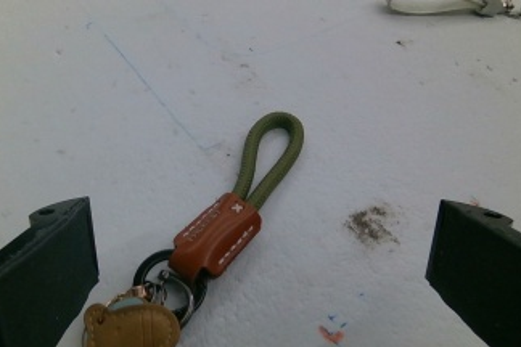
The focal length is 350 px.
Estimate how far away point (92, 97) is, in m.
0.207
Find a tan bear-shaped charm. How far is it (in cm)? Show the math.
Position in the image: (132, 333)
Edge pixels: (87, 343), (176, 343)
Size in pixels = 176 - 87 = 89 px
Actual size ≈ 2.9 cm
Depth = focal length * actual size / size in pixels = 350 * 2.9 / 89 = 11.4 cm
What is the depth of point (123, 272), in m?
0.146
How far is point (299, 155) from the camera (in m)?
0.186
